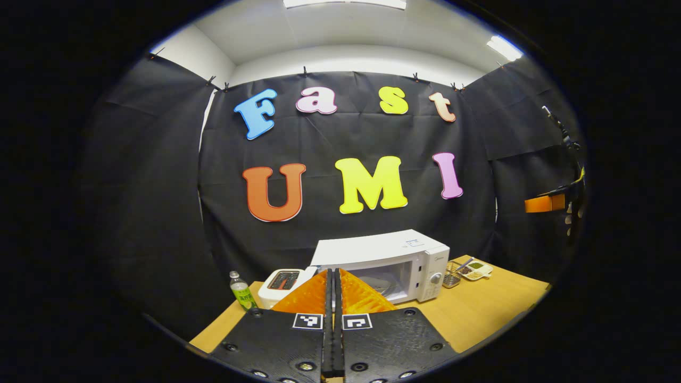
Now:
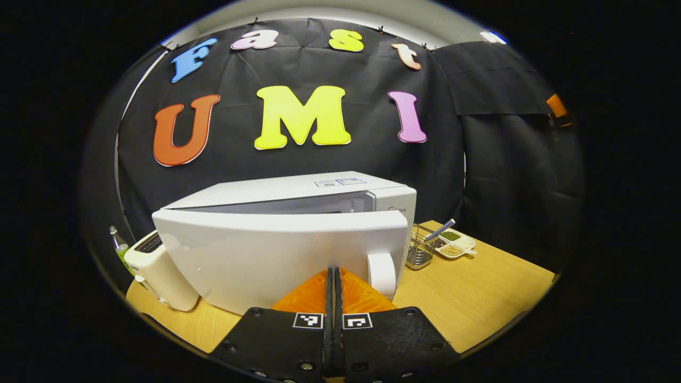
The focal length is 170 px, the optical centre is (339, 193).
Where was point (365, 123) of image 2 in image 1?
[417, 187]
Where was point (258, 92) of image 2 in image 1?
[336, 164]
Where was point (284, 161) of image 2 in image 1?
[361, 222]
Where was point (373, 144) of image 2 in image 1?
[423, 203]
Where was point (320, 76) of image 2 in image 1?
[380, 146]
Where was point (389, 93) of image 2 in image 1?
[433, 156]
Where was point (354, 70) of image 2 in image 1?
[404, 135]
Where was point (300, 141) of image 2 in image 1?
[372, 207]
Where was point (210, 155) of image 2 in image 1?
[304, 215]
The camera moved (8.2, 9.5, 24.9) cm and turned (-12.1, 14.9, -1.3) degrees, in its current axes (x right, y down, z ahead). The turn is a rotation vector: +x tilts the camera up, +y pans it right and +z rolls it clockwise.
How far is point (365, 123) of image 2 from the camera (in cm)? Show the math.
Match in image 1: (417, 187)
Lens distortion: too large to triangulate
Depth ≈ 59.8 cm
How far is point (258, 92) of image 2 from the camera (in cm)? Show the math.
Match in image 1: (336, 164)
Lens distortion: too large to triangulate
Depth ≈ 45.3 cm
